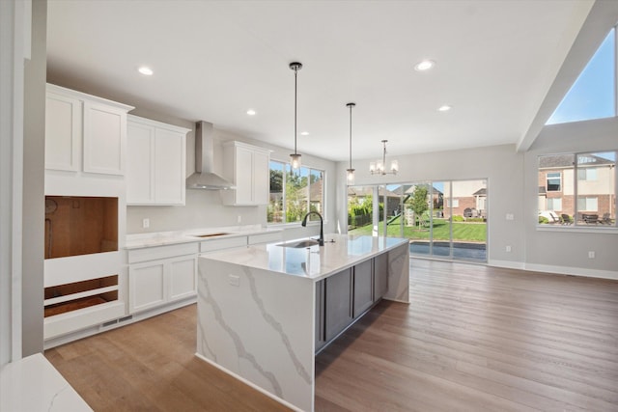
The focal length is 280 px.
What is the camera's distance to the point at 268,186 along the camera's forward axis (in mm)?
5453

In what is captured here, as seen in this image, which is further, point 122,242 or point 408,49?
point 122,242

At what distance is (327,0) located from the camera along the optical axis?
184cm

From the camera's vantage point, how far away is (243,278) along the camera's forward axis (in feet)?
6.87

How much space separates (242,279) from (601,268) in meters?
6.44

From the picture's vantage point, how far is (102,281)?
300 centimetres

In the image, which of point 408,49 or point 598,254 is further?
point 598,254

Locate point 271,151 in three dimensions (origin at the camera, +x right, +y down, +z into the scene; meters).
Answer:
(-0.74, -1.07, 5.53)

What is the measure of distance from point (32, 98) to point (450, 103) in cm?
404

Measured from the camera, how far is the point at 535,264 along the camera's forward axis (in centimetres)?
557

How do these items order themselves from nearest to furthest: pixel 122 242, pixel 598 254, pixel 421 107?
pixel 122 242, pixel 421 107, pixel 598 254

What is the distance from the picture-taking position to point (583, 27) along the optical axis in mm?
1807

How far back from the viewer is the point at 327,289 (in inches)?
96.4

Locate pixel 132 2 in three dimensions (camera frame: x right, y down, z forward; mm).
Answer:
(-1182, -1367, 1869)

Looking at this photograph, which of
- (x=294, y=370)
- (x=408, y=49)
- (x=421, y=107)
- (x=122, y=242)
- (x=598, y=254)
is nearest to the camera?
(x=294, y=370)

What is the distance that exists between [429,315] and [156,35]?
3.95 m

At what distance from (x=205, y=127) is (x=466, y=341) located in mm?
4401

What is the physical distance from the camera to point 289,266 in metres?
2.04

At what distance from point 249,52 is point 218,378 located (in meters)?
2.72

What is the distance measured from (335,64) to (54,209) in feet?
10.5

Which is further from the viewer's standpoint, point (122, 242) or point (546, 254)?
point (546, 254)

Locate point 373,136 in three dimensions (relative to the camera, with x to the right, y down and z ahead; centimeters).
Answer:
(122, -132, 529)

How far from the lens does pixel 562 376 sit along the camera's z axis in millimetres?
2182
